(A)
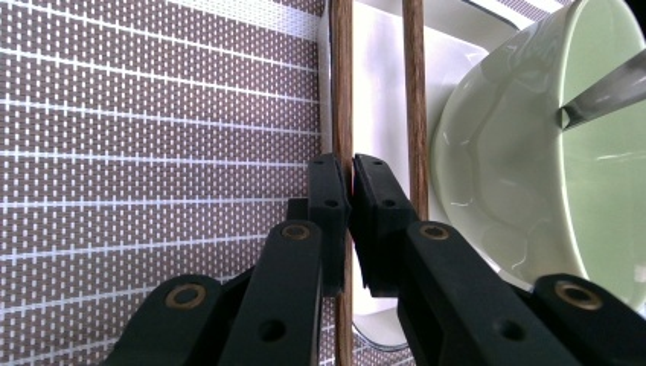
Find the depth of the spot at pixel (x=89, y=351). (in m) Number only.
0.088
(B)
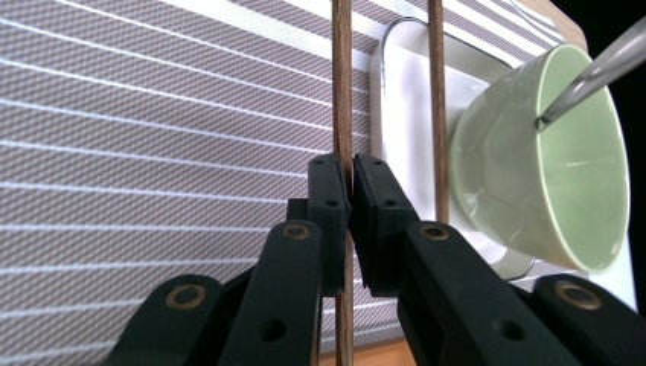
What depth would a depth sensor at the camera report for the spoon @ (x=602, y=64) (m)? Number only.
0.088
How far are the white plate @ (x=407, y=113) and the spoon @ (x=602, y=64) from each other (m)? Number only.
0.111
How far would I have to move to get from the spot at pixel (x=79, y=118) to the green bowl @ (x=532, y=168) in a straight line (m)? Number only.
0.177
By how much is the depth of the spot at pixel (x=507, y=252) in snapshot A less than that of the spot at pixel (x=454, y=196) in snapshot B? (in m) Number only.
0.093
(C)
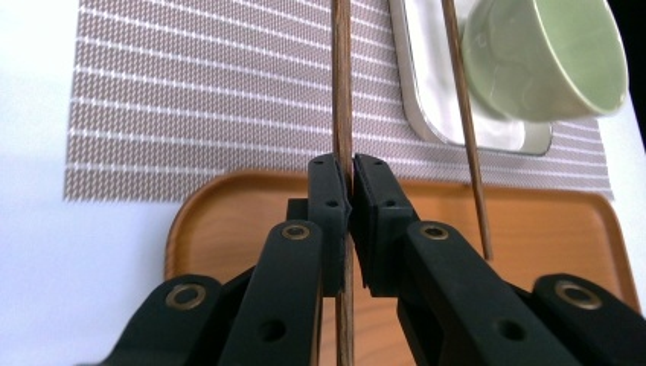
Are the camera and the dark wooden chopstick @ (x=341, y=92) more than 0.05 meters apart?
Yes.
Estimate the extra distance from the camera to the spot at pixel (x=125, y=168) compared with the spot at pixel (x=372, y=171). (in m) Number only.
0.031
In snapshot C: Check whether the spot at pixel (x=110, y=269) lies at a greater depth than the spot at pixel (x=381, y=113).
No.
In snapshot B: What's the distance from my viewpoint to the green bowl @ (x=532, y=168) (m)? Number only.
0.143
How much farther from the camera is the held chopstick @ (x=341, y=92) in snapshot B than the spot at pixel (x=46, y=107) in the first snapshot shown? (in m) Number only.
0.028
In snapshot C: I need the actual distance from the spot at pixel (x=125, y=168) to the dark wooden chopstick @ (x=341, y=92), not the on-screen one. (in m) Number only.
0.087
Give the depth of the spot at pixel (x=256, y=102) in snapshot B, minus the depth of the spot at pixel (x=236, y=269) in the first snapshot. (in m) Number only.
0.036
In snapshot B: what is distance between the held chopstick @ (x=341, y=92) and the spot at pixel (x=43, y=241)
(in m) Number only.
0.107
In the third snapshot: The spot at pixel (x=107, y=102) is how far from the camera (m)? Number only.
0.128
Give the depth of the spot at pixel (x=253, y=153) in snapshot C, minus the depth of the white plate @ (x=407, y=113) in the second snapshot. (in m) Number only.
-0.042
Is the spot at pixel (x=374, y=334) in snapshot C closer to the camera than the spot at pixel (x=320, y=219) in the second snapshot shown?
No.
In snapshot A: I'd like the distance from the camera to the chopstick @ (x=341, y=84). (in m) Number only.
0.107
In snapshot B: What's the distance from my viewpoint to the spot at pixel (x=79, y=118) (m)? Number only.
0.111
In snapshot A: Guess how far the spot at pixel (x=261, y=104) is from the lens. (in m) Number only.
0.118
